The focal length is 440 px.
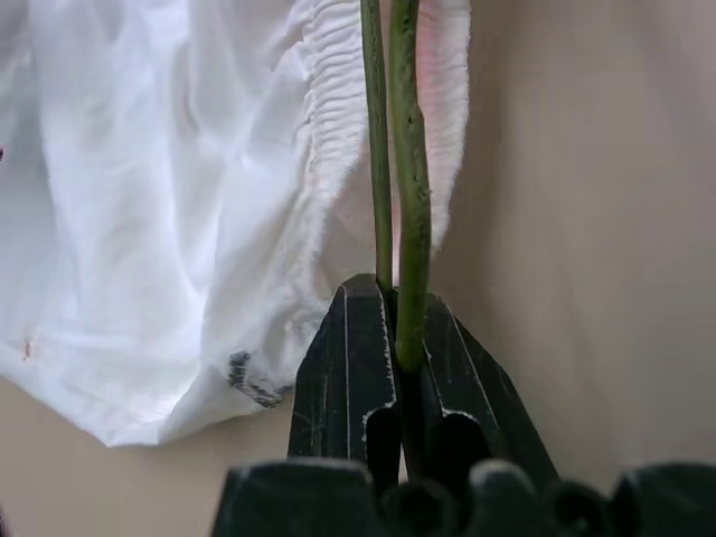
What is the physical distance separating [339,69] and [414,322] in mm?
72

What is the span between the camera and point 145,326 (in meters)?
0.187

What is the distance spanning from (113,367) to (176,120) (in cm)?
11.0

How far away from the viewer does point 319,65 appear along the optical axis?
11.3 centimetres

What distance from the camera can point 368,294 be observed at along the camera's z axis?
77mm

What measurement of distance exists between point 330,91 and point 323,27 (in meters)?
0.018

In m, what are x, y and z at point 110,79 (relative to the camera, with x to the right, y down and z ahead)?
(-0.119, -0.092, 0.214)

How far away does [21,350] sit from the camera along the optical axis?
0.228 meters

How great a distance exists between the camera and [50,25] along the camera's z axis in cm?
23.4

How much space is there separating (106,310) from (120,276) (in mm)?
16

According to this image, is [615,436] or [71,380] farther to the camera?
[71,380]

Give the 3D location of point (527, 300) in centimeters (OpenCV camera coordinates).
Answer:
(6.2, 1.2, 15.5)

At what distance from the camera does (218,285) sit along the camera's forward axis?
0.142 metres

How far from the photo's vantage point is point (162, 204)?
19.5cm

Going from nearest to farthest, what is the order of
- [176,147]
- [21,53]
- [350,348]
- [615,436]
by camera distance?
[350,348]
[615,436]
[176,147]
[21,53]

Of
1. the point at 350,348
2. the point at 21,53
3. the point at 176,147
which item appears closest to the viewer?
the point at 350,348

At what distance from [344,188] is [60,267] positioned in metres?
0.179

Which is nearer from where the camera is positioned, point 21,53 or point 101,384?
point 101,384

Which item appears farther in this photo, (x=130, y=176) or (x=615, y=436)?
(x=130, y=176)

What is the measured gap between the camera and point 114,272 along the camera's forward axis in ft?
0.648

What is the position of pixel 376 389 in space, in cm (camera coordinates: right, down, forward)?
(0.3, 1.7, 6.0)

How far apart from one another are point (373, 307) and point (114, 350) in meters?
0.159

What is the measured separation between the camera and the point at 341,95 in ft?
0.355
